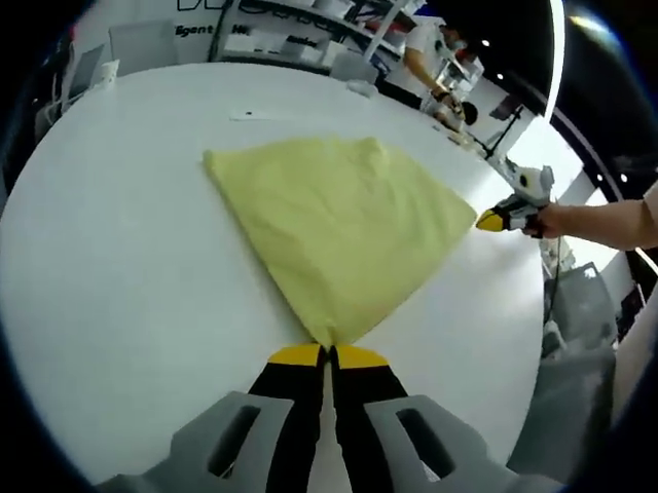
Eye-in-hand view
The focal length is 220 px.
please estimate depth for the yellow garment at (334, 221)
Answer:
0.178 m.
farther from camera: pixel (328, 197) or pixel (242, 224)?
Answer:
Pixel (328, 197).
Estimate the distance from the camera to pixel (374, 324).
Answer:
0.141 m.
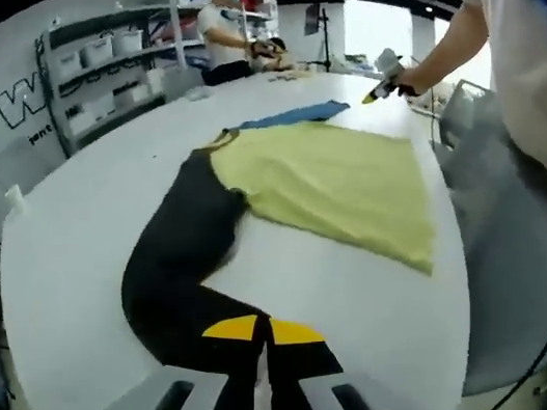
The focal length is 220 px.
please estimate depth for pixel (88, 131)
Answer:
1.333 m.
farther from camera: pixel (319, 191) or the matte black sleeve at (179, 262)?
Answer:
Pixel (319, 191).
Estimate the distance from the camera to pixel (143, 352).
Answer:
0.136 m.
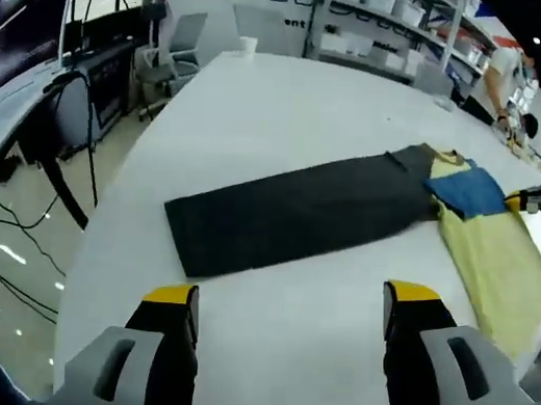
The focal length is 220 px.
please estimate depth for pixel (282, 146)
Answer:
0.293 m.
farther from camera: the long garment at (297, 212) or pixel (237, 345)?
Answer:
The long garment at (297, 212).
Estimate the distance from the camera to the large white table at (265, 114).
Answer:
0.357 m.
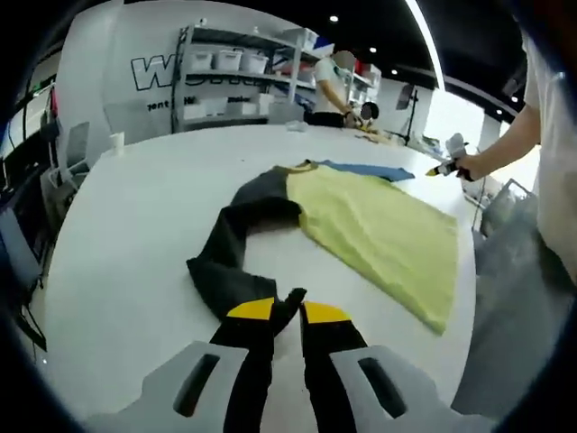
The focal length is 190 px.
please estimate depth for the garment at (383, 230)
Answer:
0.289 m.
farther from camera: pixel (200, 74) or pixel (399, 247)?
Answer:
Pixel (200, 74).
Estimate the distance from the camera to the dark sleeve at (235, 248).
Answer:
0.201 m.
